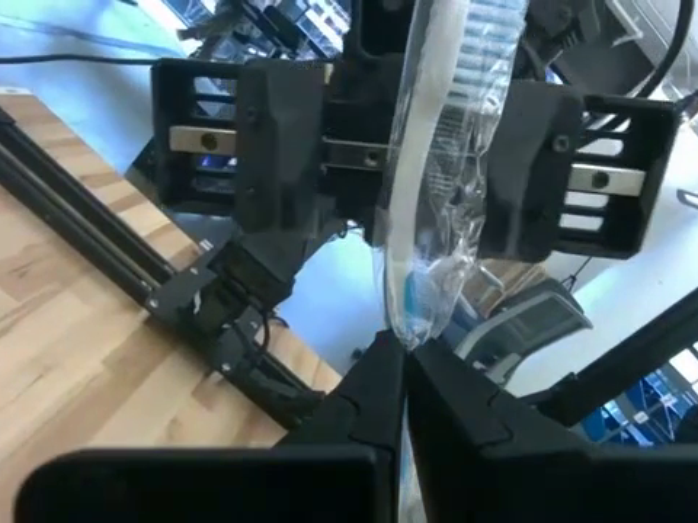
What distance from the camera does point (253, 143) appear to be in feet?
0.52

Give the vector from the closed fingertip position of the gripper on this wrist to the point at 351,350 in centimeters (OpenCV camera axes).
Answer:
(0.1, 49.2, 258.9)

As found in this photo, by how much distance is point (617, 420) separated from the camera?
3813 mm

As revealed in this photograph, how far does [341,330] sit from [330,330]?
0.363 feet

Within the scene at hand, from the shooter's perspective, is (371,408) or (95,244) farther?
(95,244)

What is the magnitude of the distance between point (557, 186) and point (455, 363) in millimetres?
96

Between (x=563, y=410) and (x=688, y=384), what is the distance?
4088mm

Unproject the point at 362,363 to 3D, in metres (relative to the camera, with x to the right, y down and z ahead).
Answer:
(0.003, 0.019, 0.086)

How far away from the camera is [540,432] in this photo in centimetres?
6.0

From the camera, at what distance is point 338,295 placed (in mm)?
3126

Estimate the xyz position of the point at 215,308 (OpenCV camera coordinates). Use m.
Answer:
(-0.149, 0.053, 0.533)

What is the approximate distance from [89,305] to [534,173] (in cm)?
47.3

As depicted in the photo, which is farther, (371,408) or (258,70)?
(258,70)

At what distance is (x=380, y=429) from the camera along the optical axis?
0.203 feet

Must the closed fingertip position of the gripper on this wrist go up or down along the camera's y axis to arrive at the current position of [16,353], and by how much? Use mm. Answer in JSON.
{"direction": "down", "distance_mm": 57}

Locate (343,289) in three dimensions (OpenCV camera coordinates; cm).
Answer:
(-3.3, 19.7, 327.5)

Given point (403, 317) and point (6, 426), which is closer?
point (403, 317)

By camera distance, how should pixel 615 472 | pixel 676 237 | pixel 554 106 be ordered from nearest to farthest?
1. pixel 615 472
2. pixel 554 106
3. pixel 676 237

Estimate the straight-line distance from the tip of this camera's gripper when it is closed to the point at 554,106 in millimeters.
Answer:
95

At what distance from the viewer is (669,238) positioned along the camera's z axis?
3.67 meters

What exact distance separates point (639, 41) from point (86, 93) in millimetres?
3968

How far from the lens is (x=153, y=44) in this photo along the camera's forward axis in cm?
388.0

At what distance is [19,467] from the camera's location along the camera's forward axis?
0.34m

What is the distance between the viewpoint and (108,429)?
408 millimetres

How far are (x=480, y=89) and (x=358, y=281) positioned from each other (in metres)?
3.52

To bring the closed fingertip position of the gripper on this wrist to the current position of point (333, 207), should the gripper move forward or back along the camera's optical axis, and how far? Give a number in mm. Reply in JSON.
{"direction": "forward", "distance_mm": 79}

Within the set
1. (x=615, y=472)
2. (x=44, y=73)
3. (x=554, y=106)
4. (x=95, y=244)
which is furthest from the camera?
(x=44, y=73)
